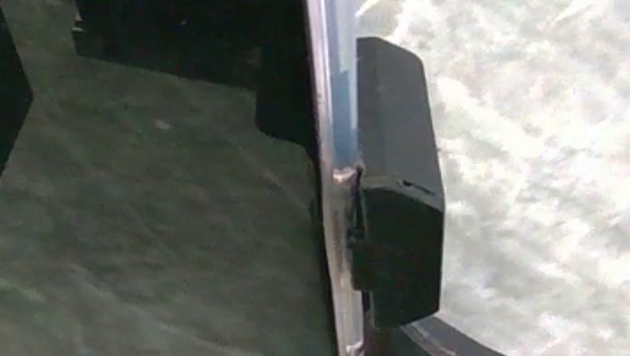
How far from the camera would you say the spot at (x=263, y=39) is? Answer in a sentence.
The depth is 2.8 inches.

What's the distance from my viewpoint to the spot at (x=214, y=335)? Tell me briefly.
Estimated at 4.3 inches.

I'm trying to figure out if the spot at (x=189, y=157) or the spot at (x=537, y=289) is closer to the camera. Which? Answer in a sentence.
It's the spot at (x=189, y=157).

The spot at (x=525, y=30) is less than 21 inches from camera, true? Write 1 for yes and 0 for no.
1

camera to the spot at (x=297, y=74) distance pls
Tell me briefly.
2.9 inches from the camera.

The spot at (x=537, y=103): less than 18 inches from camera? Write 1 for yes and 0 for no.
1

